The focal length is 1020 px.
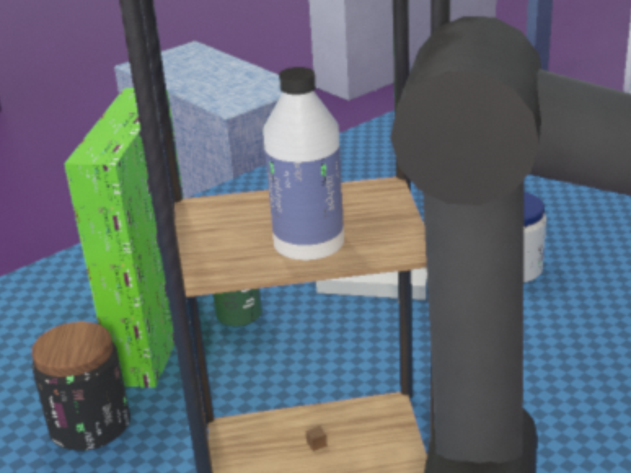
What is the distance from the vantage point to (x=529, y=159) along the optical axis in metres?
0.686

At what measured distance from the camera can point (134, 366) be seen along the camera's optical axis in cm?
122.5

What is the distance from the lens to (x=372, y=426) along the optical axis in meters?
1.143

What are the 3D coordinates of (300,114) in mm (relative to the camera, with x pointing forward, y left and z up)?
(860, 12, 101)

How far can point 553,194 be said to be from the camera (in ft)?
5.202

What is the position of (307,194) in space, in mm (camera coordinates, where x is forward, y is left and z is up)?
(885, 6, 36)

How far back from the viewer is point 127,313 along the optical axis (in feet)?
3.892

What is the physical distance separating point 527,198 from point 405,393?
35.1 cm

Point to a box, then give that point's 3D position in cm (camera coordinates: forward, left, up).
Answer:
(123, 242), at (113.6, 20.6, -0.6)

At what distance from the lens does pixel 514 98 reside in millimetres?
666

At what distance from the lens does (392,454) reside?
3.616 feet

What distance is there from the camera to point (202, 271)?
0.912m
